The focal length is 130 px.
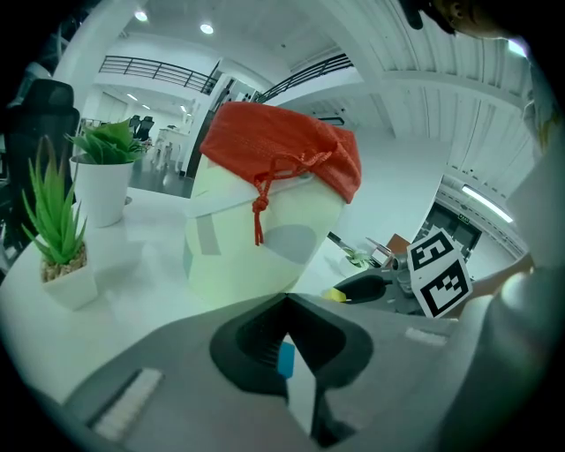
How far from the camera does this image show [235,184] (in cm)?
8.0

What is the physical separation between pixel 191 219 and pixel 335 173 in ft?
0.405

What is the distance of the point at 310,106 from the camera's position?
2290 mm

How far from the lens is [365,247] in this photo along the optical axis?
209.1 cm

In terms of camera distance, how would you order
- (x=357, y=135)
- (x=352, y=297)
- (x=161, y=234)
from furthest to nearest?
(x=357, y=135) → (x=352, y=297) → (x=161, y=234)

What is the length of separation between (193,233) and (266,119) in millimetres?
108

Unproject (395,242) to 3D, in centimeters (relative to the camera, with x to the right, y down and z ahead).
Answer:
(166.2, 21.5, 166.4)

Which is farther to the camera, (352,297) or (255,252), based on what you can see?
(352,297)

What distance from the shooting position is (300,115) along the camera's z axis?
0.215 ft

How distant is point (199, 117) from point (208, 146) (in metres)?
2.764

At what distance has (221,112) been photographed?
7.8 centimetres

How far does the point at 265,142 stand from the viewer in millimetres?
70

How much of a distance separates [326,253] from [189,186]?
2238 millimetres

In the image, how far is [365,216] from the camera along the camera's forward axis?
213.3 centimetres

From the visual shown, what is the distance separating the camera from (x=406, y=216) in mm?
1648

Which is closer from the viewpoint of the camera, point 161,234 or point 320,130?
point 320,130

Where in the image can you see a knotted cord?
[259,207]

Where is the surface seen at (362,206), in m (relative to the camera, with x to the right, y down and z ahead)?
(1.394, -0.393, 2.173)
